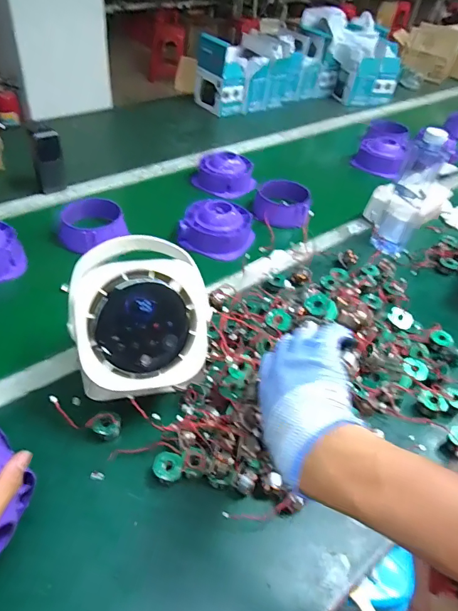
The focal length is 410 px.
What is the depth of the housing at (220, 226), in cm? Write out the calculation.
Edges: (176, 232), (254, 233)
Physical size ≈ 15.3 cm
Size in pixels = sqrt((254 - 176)^2 + (233 - 232)^2) = 78 px
Distance from the camera = focal length * physical size / size in pixels = 410 * 15.3 / 78 = 80.4 cm
